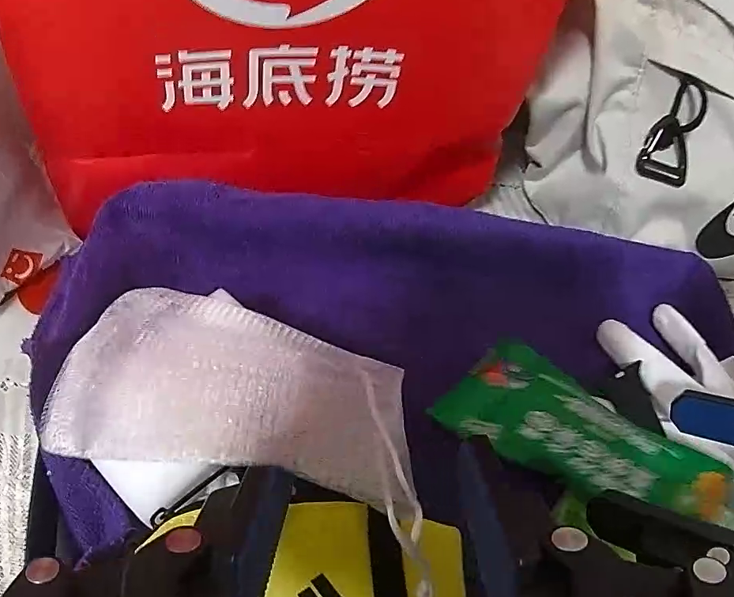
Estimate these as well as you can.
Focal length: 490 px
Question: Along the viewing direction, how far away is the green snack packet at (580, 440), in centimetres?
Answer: 16.9 cm

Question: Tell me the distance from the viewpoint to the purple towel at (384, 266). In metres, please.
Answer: 0.228 m

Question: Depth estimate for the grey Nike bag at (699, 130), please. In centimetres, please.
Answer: 21.4 cm

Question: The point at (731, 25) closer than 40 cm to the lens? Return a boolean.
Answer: true

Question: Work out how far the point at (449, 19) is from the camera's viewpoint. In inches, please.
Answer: 6.4 in

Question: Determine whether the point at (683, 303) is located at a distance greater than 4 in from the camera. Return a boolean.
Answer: true

